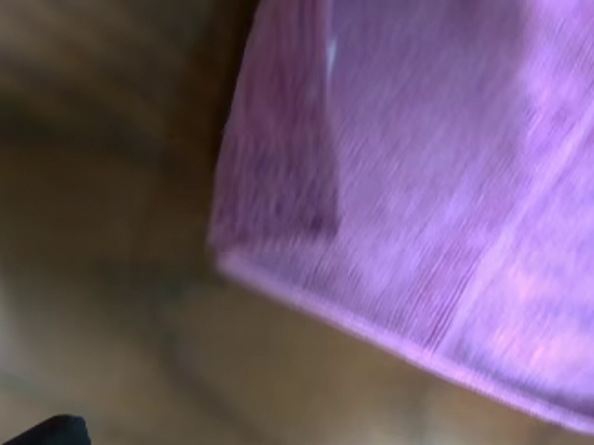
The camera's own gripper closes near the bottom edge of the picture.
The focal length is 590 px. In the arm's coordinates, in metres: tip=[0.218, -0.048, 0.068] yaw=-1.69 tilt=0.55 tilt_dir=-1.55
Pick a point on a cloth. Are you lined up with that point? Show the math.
Cloth: at (556, 81)
Where the gripper would land: (188, 251)
Error right in the image ≈ 0.128 m
Error up in the image ≈ 0.040 m
Image right, in the arm's axes = (cos(yaw), sin(yaw)) = (cos(-1.69), sin(-1.69)) = (-0.119, -0.993)
Image up, in the arm's axes = (-sin(yaw), cos(yaw)) = (0.993, -0.119)
Move = error right × image right + error up × image up = 0.128 × (-0.119, -0.993) + 0.040 × (0.993, -0.119) = (0.024, -0.132) m
New position = tip + move = (0.218, -0.048) + (0.024, -0.132) = (0.242, -0.180) m
Length of the move = √(0.024² + (-0.132)²) = 0.134 m
Lined up (within 0.02 m)? 0.134 ≥ 0.02, so no
